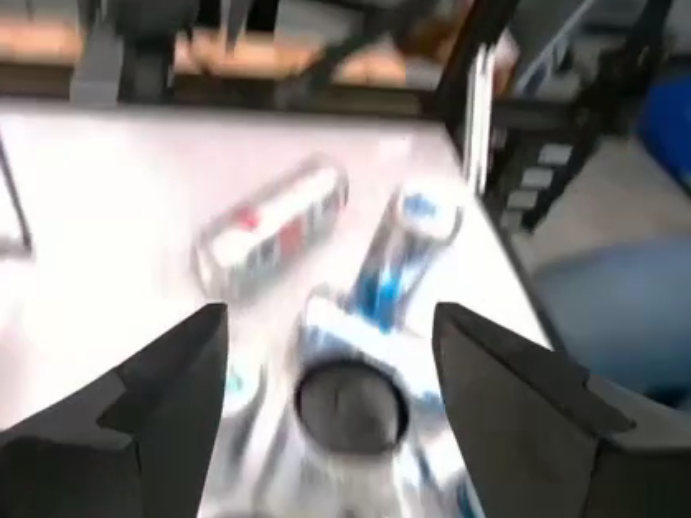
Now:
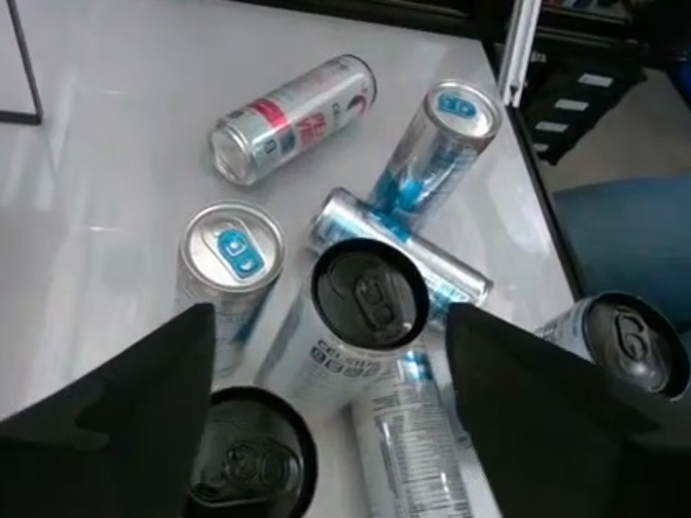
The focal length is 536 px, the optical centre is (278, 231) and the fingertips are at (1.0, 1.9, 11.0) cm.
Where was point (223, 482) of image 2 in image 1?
out of view
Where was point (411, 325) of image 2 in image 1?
[396, 431]
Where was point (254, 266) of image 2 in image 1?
[239, 387]
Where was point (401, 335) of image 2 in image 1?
[389, 440]
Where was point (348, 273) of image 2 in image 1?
[327, 391]
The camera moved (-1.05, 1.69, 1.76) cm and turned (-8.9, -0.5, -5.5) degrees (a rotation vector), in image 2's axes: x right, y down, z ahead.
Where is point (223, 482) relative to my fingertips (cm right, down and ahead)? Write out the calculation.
In image 1: out of view, so can't triangulate
Depth by eye ~ 18.3 cm
Right of the camera = (x - centre x) * depth / focal length = (223 - 278) * 18.3 / 536 = -1.9 cm
Down from the camera = (y - centre y) * depth / focal length = (482 - 231) * 18.3 / 536 = 8.6 cm
From the fingertips = (right, down, depth) - fingertips = (-1.9, 8.6, 18.3) - (1.0, 1.9, 11.0) = (-2.9, 6.7, 7.3) cm
Is that point where the fingertips would close? no
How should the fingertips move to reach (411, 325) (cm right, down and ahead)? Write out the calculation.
In image 1: (396, 431)
Lens distortion: small
Corrected for the turn = (396, 431) rotated by (8.9, 0.5, 5.5) degrees = (380, 351)
Shift in x = 380 - 411 = -31 px
Pixels from centre = 380 - 278 = 102 px
Depth = (focal length * move right - pixels from centre * move ahead) / shift = (536 * (-1.05) - 102 * 1.76) / (-31) = (-562.8 - 179.52) / (-31) = -742.32 / (-31) = 23.9 cm
Right of the camera = (x - centre x) * depth / focal length = (411 - 278) * 23.9 / 536 = 5.9 cm
Down from the camera = (y - centre y) * depth / focal length = (325 - 231) * 23.9 / 536 = 4.2 cm
From the fingertips = (right, down, depth) - fingertips = (5.9, 4.2, 23.9) - (1.0, 1.9, 11.0) = (4.9, 2.3, 12.9) cm
Is that point where the fingertips would close? no
